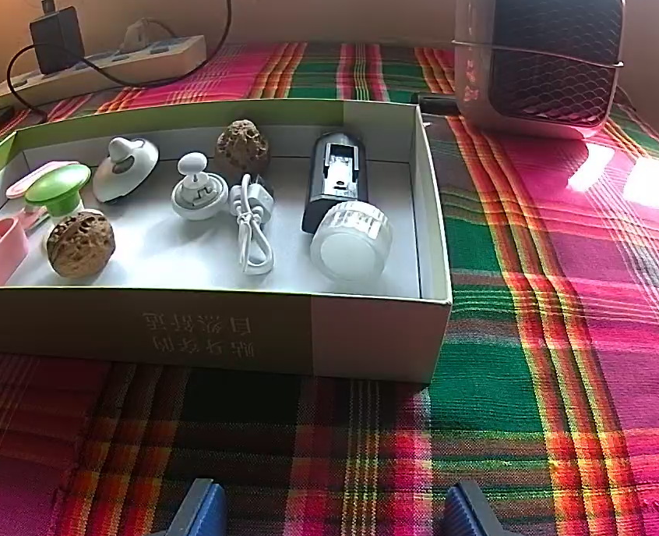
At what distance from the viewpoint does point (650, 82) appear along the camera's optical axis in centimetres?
47.5

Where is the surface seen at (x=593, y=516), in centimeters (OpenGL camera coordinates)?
(7.7, -6.7, -10.8)

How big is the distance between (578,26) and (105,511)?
1.110ft

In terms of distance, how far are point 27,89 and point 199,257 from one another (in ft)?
1.248

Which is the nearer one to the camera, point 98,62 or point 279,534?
point 279,534

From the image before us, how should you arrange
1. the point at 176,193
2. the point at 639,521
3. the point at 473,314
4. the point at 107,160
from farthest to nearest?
1. the point at 107,160
2. the point at 176,193
3. the point at 473,314
4. the point at 639,521

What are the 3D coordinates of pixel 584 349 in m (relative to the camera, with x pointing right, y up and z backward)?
(0.094, -0.026, -0.157)

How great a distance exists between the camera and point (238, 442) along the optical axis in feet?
0.424

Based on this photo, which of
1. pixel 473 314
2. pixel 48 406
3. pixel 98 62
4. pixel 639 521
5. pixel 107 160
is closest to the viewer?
pixel 639 521

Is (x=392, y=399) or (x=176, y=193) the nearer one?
(x=392, y=399)

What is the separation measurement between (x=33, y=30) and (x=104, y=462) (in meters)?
0.469

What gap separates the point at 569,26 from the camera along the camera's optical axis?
0.245 meters

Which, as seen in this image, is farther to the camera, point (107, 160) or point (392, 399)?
point (107, 160)

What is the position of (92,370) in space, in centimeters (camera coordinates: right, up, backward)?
(-8.2, -3.2, -14.9)

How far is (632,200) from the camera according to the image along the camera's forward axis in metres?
0.251

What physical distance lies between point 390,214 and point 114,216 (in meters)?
0.132

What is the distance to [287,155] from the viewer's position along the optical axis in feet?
0.833

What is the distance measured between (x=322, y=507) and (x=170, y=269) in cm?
11.5

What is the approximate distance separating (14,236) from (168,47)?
0.299 meters

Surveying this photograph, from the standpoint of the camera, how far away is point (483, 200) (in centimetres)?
23.3

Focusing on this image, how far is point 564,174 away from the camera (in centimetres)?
26.5

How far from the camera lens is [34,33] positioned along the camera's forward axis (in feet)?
1.261

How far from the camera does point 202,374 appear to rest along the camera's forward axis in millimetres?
147
